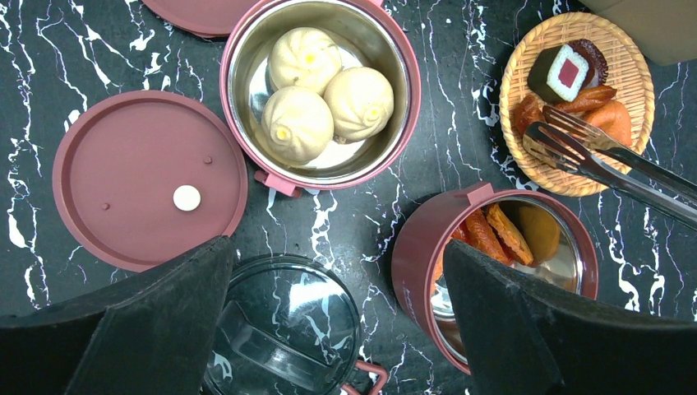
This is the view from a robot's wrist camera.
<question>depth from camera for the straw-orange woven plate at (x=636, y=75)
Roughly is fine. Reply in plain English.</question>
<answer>Close to 36cm.</answer>
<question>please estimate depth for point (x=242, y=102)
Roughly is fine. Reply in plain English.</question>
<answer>Point (x=242, y=102) sits about 27cm away.</answer>
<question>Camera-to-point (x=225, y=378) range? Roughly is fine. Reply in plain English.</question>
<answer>31cm or so.</answer>
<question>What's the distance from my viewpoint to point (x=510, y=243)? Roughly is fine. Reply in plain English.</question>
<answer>It's 31cm away.</answer>
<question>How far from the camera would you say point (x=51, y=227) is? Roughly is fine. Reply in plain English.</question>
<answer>Its depth is about 28cm.</answer>
